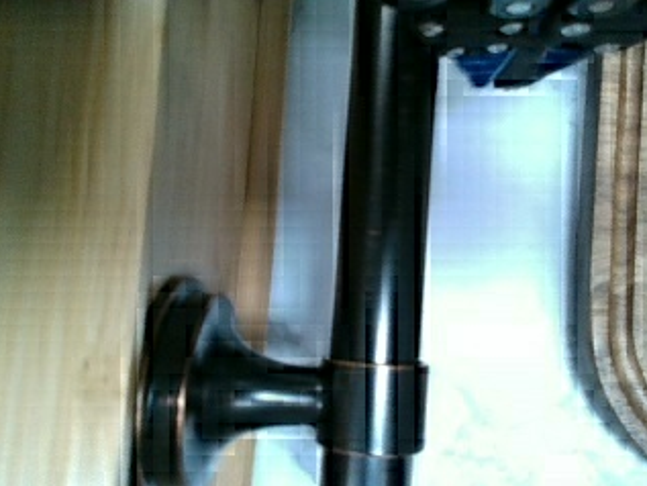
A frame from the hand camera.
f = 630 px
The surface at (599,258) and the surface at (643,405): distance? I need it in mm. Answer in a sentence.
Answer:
The distance of the surface at (599,258) from the surface at (643,405) is about 51 mm.
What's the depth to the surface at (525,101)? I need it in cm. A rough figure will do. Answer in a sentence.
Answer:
The surface at (525,101) is at a depth of 22 cm.
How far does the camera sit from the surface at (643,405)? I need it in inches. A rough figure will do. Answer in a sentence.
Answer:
Measured from the camera, the surface at (643,405) is 8 in away.
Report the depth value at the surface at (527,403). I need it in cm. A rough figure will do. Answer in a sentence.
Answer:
Looking through the camera, the surface at (527,403) is about 21 cm away.
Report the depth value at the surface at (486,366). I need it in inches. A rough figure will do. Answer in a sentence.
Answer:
The surface at (486,366) is at a depth of 9 in.
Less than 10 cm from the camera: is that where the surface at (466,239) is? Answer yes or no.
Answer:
no
